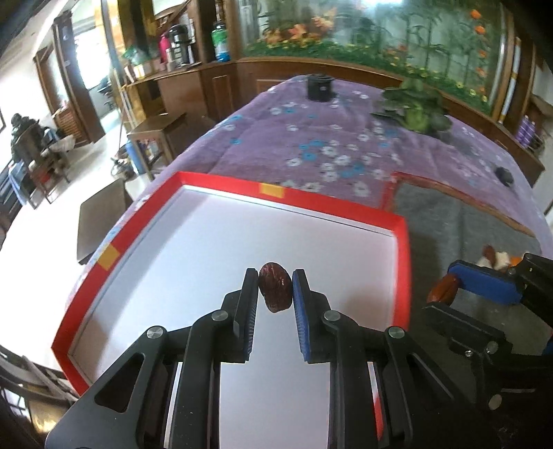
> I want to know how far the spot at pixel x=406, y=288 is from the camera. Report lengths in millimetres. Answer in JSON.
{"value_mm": 126}
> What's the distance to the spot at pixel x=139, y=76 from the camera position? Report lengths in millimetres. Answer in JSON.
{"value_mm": 1148}
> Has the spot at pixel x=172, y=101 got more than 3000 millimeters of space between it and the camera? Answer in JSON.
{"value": false}
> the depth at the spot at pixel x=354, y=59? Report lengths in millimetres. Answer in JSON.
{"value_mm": 889}
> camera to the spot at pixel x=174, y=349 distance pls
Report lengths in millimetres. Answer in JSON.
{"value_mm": 62}
